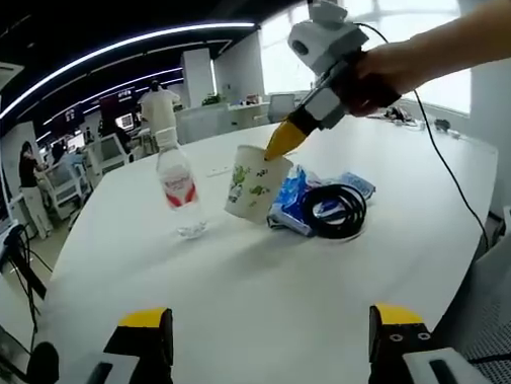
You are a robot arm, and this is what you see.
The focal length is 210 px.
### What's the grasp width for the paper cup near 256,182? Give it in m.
In reality, the paper cup near 256,182 is 0.057 m wide.

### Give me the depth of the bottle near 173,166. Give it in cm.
The depth of the bottle near 173,166 is 27.2 cm.

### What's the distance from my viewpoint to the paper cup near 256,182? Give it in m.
The z-distance from the camera to the paper cup near 256,182 is 0.239 m.

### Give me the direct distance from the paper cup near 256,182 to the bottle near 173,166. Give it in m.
The direct distance between the paper cup near 256,182 and the bottle near 173,166 works out to 0.129 m.

